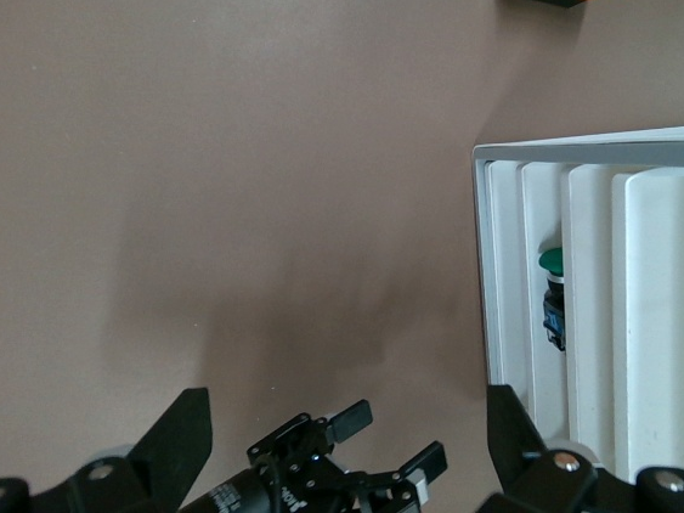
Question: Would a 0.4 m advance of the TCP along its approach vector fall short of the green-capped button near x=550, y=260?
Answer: no

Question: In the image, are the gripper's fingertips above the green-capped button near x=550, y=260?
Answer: No.

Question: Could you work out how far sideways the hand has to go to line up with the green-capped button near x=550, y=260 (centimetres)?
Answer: To line the gripper up with the green-capped button near x=550, y=260, it needs to move 13.9 cm right.

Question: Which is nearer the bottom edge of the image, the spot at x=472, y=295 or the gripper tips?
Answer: The gripper tips are closer to the bottom edge than the spot at x=472, y=295.

